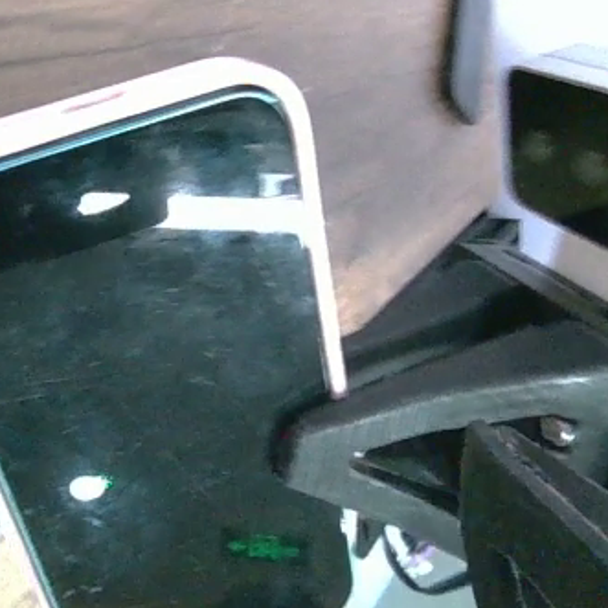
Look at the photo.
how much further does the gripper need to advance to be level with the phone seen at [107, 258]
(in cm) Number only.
3.8
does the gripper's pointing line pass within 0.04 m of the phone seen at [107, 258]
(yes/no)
yes
